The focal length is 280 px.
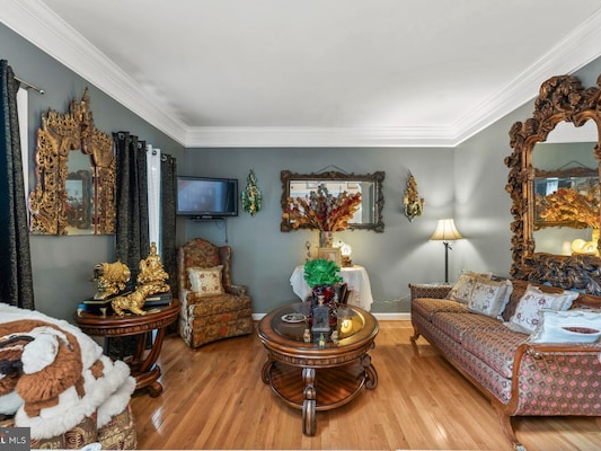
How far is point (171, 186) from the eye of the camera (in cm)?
362

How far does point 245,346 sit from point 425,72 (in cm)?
339

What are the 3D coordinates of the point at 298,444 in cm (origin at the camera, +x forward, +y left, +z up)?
(170, 1, -134)

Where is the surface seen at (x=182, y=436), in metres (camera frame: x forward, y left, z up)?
(1.81, 0.74, -1.34)

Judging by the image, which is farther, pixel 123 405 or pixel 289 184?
pixel 289 184

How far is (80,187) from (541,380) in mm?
3497

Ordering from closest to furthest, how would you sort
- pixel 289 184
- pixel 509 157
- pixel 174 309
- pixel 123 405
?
1. pixel 123 405
2. pixel 174 309
3. pixel 509 157
4. pixel 289 184

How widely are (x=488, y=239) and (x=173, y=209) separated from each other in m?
3.90

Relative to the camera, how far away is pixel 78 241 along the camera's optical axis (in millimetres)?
2345

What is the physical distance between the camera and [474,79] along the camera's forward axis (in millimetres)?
2617

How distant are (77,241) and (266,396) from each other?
1941 millimetres

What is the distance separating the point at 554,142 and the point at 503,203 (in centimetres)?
82

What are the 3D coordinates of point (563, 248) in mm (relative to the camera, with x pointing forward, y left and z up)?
(2175, -2199, -193)

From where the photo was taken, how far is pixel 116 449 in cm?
130

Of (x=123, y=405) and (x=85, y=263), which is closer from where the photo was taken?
(x=123, y=405)

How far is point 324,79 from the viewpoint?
8.81 feet

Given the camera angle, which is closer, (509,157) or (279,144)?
(509,157)

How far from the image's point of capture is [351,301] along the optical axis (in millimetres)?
3528

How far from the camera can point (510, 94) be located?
2711mm

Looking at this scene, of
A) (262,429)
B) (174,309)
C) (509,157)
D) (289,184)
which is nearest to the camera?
(262,429)

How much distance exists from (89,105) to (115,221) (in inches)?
39.3

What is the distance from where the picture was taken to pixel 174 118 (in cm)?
372

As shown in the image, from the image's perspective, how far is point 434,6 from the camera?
1.73 metres
